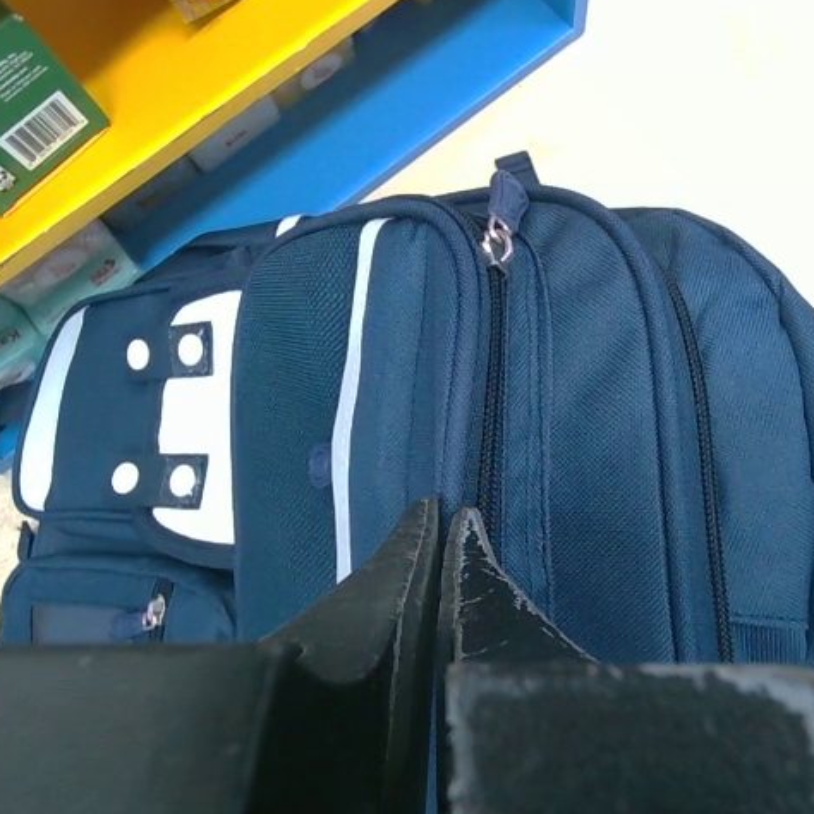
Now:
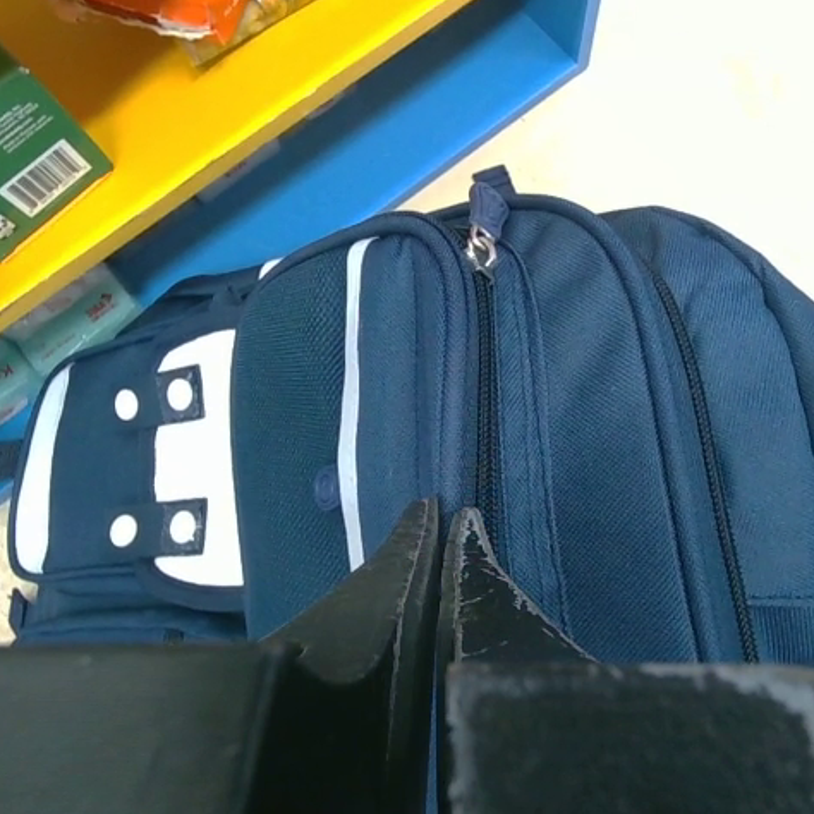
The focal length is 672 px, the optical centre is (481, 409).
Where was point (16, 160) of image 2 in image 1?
[13, 110]
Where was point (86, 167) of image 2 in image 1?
[83, 121]
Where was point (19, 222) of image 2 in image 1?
[19, 175]
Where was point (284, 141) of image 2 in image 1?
[283, 109]
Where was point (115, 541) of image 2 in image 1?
[116, 488]
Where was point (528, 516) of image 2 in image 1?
moved
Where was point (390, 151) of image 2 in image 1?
[388, 119]
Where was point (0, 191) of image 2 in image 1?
out of view
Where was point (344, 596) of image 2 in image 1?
on the gripper
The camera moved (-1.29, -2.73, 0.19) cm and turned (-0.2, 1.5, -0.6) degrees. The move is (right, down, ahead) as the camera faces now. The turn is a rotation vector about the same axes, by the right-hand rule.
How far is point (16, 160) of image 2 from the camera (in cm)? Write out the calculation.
In image 1: (13, 110)
Lens distortion: small
Without the rotation = (13, 110) rotated by (0.2, -1.5, 0.6) degrees = (-11, 96)
Disparity in y = 96 − 160 = -64 px
Pixels from centre = 96 − 409 = -313 px
Depth = (focal length × move down − pixels from centre × move ahead) ÷ disparity = (672 × (-2.73) − (-313) × 0.19) ÷ (-64) = (-1834.56 − (-59.47)) ÷ (-64) = -1775.09 ÷ (-64) = 27.7 cm
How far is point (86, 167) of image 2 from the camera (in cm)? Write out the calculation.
In image 1: (83, 121)
Lens distortion: small
Without the rotation = (83, 121) rotated by (0.2, -1.5, 0.6) degrees = (61, 109)
Disparity in y = 109 − 167 = -58 px
Pixels from centre = 109 − 409 = -300 px
Depth = (focal length × move down − pixels from centre × move ahead) ÷ disparity = (672 × (-2.73) − (-300) × 0.19) ÷ (-58) = (-1834.56 − (-57)) ÷ (-58) = -1777.56 ÷ (-58) = 30.6 cm
